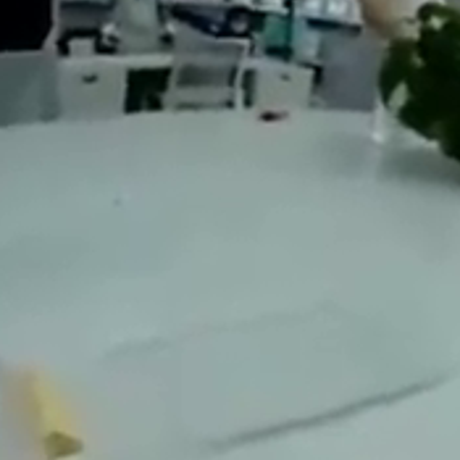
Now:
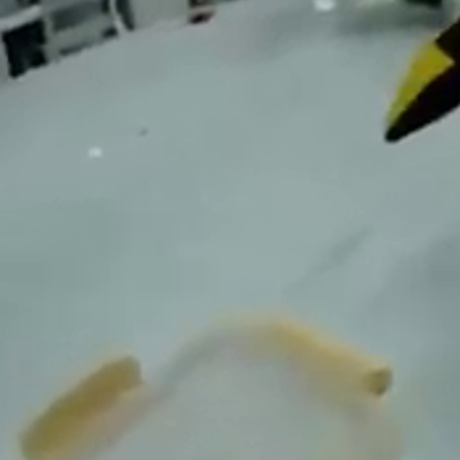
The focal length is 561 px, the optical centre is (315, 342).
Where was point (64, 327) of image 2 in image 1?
out of view
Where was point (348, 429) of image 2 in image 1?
out of view
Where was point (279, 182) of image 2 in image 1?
[166, 276]
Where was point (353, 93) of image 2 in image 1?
[311, 221]
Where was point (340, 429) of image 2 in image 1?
out of view
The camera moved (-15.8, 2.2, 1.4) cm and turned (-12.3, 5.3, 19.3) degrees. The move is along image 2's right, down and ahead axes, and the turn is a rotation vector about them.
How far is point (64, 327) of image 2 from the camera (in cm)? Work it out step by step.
In image 1: out of view, so can't triangulate
Depth by eye ≈ 29.4 cm
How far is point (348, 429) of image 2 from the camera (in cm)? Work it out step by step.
In image 1: out of view, so can't triangulate
Depth by eye ≈ 22.7 cm
